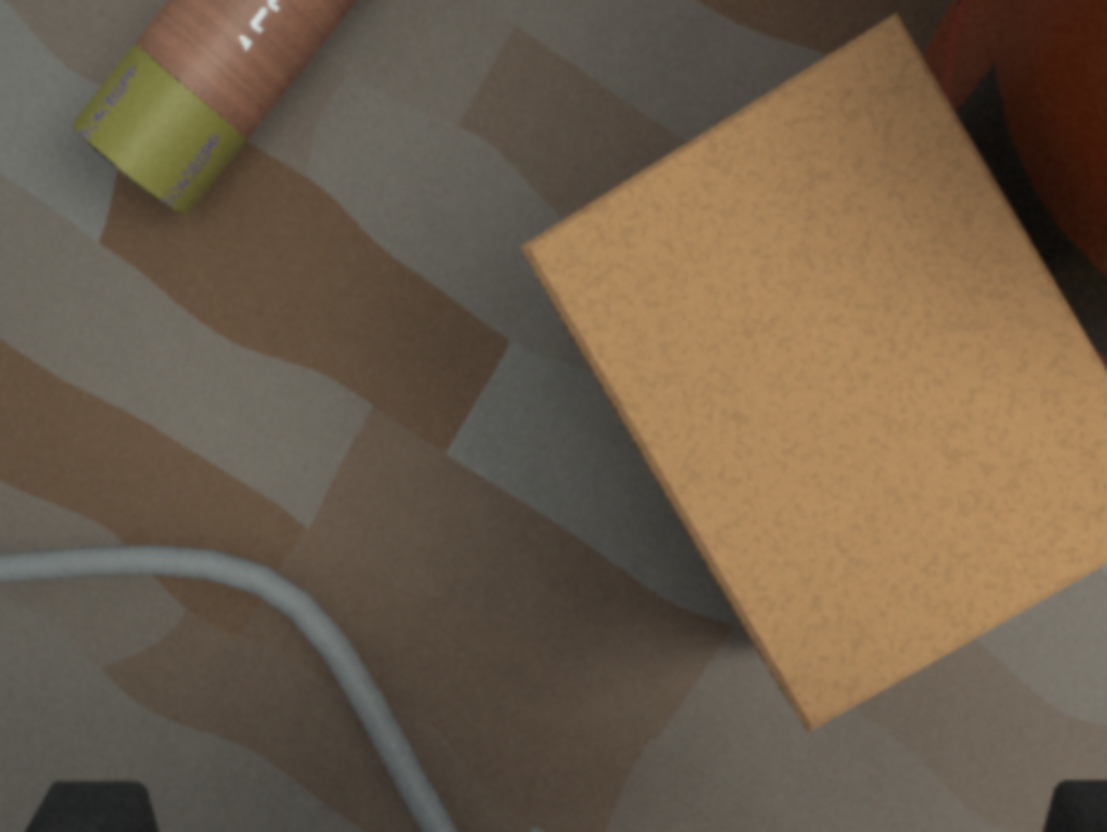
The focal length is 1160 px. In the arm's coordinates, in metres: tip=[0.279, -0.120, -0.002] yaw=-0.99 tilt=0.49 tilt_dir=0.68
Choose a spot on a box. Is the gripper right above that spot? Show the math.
Box: pixel (854, 376)
Spot straight below the gripper: (622, 672)
Offset right in the image ≈ 0.027 m
Offset up in the image ≈ 0.042 m
Image right, in the arm's axes = (cos(yaw), sin(yaw)) = (cos(-0.99), sin(-0.99)) = (0.549, -0.836)
Image up, in the arm's axes = (-sin(yaw), cos(yaw)) = (0.836, 0.549)
Move = offset right × image right + offset up × image up = 0.027 × (0.549, -0.836) + 0.042 × (0.836, 0.549) = (0.050, 0.000) m
Goal = tip + move = (0.279, -0.120) + (0.050, 0.000) = (0.329, -0.120) m
Distance to move = √(0.050² + 0.000²) = 0.050 m
Lined up (within 0.02 m)? 0.050 ≥ 0.02, so no
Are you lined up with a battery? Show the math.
Battery: pixel (210, 77)
Spot straight below the gripper: (622, 672)
Offset right in the image ≈ -0.061 m
Offset up in the image ≈ 0.093 m
Image right, in the arm's axes = (cos(yaw), sin(yaw)) = (cos(-0.99), sin(-0.99)) = (0.549, -0.836)
Image up, in the arm's axes = (-sin(yaw), cos(yaw)) = (0.836, 0.549)
Move = offset right × image right + offset up × image up = -0.061 × (0.549, -0.836) + 0.093 × (0.836, 0.549) = (0.044, 0.102) m
Goal = tip + move = (0.279, -0.120) + (0.044, 0.102) = (0.323, -0.018) m
Distance to move = √(0.044² + 0.102²) = 0.111 m
Lined up (within 0.02 m)? 0.111 ≥ 0.02, so no
